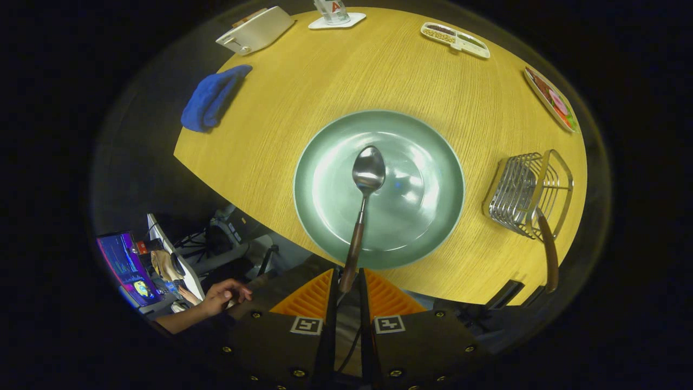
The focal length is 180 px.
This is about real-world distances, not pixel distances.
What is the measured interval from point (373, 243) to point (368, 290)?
11.5 centimetres

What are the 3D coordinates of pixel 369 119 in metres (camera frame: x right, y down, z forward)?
(0.024, -0.115, 0.195)

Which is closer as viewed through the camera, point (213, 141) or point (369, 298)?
point (369, 298)

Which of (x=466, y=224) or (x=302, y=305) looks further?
(x=466, y=224)

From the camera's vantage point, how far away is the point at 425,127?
0.567ft

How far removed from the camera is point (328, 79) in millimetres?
221

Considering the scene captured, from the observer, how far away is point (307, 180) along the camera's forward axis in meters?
0.221

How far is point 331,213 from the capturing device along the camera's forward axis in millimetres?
230

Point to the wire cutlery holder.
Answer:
[523,193]

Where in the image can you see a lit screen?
(124, 266)

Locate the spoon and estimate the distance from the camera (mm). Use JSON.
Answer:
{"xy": [368, 173], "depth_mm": 207}

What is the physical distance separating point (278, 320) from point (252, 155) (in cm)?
28.6

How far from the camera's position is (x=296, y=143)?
0.242 m

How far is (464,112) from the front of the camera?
0.183 m

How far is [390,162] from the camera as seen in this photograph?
0.687ft

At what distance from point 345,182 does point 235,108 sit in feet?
1.030

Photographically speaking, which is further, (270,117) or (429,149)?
(270,117)

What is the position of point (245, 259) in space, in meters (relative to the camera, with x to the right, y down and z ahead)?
(-0.777, 0.490, 1.090)

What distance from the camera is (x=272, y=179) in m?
0.257

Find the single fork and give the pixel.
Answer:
(551,252)
